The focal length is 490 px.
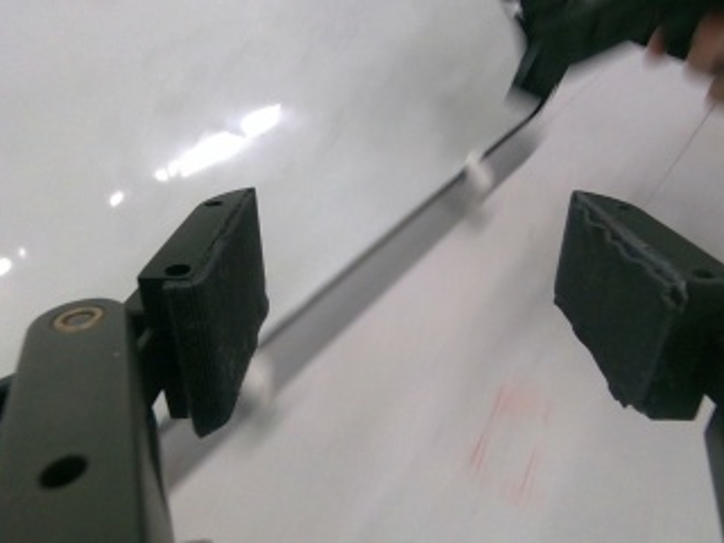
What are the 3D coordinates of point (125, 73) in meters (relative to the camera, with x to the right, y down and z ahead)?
(-0.090, -0.076, 0.189)

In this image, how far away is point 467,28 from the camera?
0.977 ft

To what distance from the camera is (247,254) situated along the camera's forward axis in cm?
10.3

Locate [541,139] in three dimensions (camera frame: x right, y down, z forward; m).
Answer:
(0.133, -0.098, 0.356)

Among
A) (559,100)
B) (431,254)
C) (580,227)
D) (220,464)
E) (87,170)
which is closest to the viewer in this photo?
(580,227)

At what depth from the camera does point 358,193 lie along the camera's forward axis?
0.779 ft

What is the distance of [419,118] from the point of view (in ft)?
0.873

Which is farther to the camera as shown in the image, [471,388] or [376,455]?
[471,388]

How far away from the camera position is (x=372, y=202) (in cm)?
24.1

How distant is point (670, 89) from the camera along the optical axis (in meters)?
0.415

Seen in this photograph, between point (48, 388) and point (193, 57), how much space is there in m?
0.177

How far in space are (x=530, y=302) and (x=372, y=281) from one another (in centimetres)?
8.6

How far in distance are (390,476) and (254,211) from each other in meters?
0.136

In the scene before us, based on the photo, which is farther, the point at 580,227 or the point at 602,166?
the point at 602,166

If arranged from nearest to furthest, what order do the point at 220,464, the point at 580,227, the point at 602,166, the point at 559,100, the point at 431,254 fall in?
the point at 580,227 → the point at 220,464 → the point at 431,254 → the point at 602,166 → the point at 559,100

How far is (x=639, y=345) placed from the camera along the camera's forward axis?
84 mm

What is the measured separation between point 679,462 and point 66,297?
0.832 ft

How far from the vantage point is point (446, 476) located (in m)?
0.200

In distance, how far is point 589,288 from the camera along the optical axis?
9.9 cm

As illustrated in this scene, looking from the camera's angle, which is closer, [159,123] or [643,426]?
[159,123]

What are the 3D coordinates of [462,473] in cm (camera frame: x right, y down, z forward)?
(4.2, 8.4, 20.0)

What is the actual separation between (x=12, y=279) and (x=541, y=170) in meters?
0.300

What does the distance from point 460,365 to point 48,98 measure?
0.650 ft
